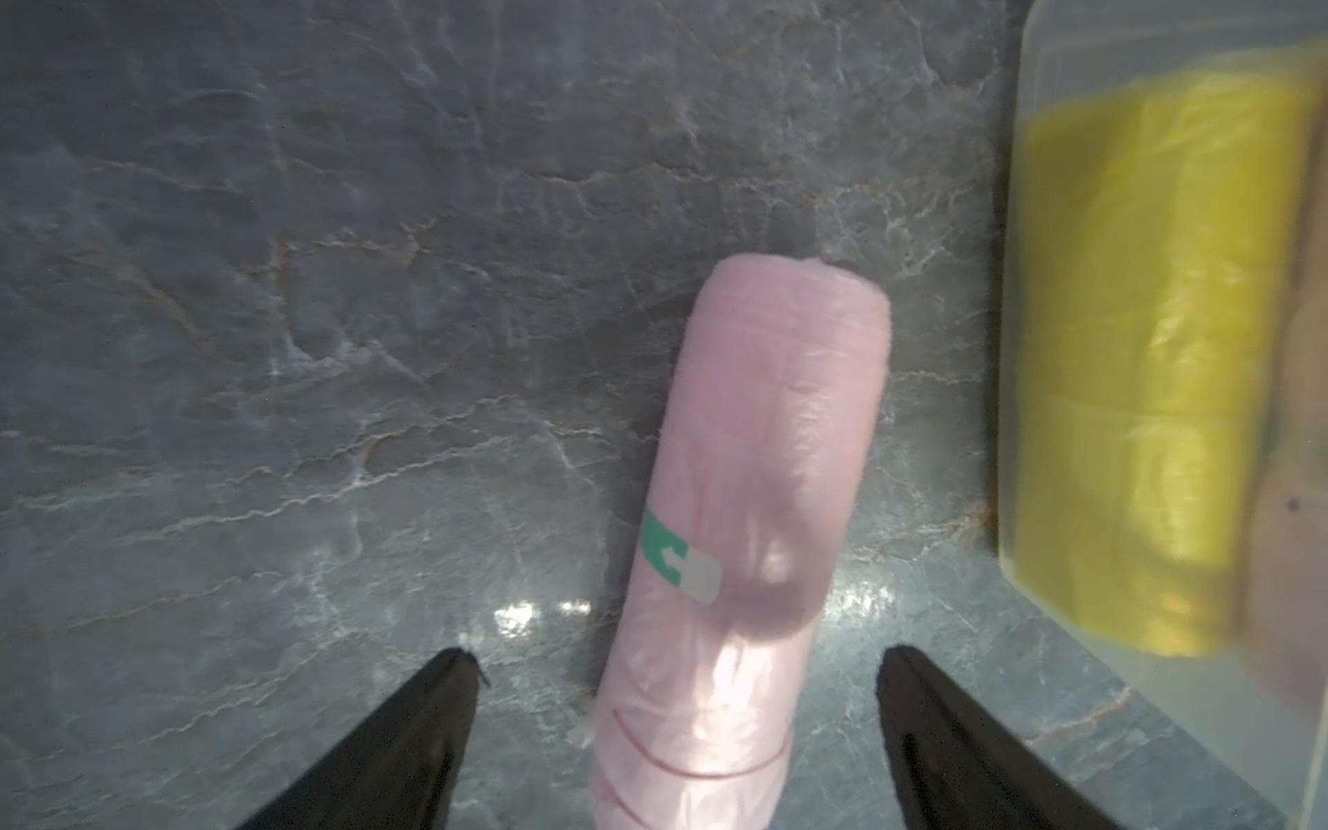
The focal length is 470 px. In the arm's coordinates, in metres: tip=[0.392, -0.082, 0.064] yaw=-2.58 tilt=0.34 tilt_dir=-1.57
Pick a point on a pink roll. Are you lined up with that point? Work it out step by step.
Pink roll: at (768, 430)
Spot straight below the gripper: (660, 640)
Offset right in the picture: about 0.021 m
Offset up in the picture: about 0.046 m
Picture right, in the arm's axes = (cos(yaw), sin(yaw)) = (cos(-2.58), sin(-2.58)) = (-0.846, -0.533)
Picture up, in the arm's axes = (-sin(yaw), cos(yaw)) = (0.533, -0.846)
Move = offset right * picture right + offset up * picture up = 0.021 * (-0.846, -0.533) + 0.046 * (0.533, -0.846) = (0.007, -0.050) m
Goal = tip + move = (0.392, -0.082) + (0.007, -0.050) = (0.399, -0.132) m
Length of the move = sqrt(0.007^2 + (-0.050)^2) = 0.050 m
Lined up (within 0.02 m)? 0.050 >= 0.02, so no
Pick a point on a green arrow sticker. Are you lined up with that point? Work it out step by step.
Green arrow sticker: at (694, 572)
Spot straight below the gripper: (660, 640)
Offset right in the picture: about 0.007 m
Offset up in the picture: about 0.016 m
Picture right, in the arm's axes = (cos(yaw), sin(yaw)) = (cos(-2.58), sin(-2.58)) = (-0.846, -0.533)
Picture up, in the arm's axes = (-sin(yaw), cos(yaw)) = (0.533, -0.846)
Move = offset right * picture right + offset up * picture up = 0.007 * (-0.846, -0.533) + 0.016 * (0.533, -0.846) = (0.003, -0.017) m
Goal = tip + move = (0.392, -0.082) + (0.003, -0.017) = (0.395, -0.099) m
Length of the move = sqrt(0.003^2 + (-0.017)^2) = 0.017 m
Lined up (within 0.02 m)? 0.017 < 0.02, so yes
